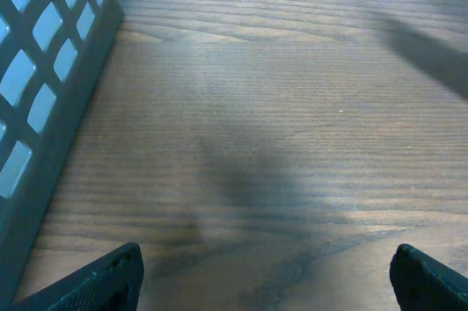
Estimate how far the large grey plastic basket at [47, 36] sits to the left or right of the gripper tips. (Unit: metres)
Just about 0.112 metres left.
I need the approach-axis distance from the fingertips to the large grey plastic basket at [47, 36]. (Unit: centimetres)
Looks like 8.8 centimetres.
